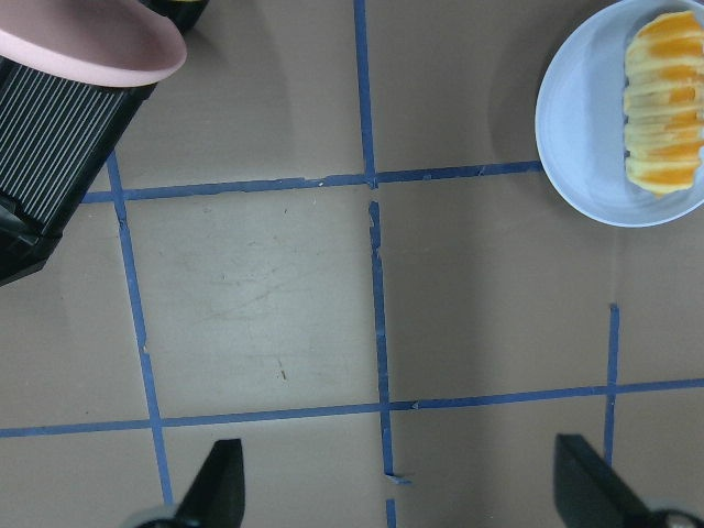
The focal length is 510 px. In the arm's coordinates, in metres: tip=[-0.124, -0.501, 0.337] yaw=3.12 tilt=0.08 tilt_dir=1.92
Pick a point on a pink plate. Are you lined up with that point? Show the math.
Pink plate: at (106, 43)
Where the gripper would land: (359, 258)
Gap right in the image ≈ -0.177 m
Gap up in the image ≈ 0.178 m
Image right, in the arm's axes = (cos(yaw), sin(yaw)) = (cos(3.12), sin(3.12)) = (-1.000, 0.022)
Image up, in the arm's axes = (-sin(yaw), cos(yaw)) = (-0.022, -1.000)
Move = gap right × image right + gap up × image up = -0.177 × (-1.000, 0.022) + 0.178 × (-0.022, -1.000) = (0.173, -0.182) m
Target = tip + move = (-0.124, -0.501) + (0.173, -0.182) = (0.049, -0.683) m
Length of the move = √(0.173² + (-0.182)²) = 0.251 m
Lined up (within 0.02 m)? 0.251 ≥ 0.02, so no
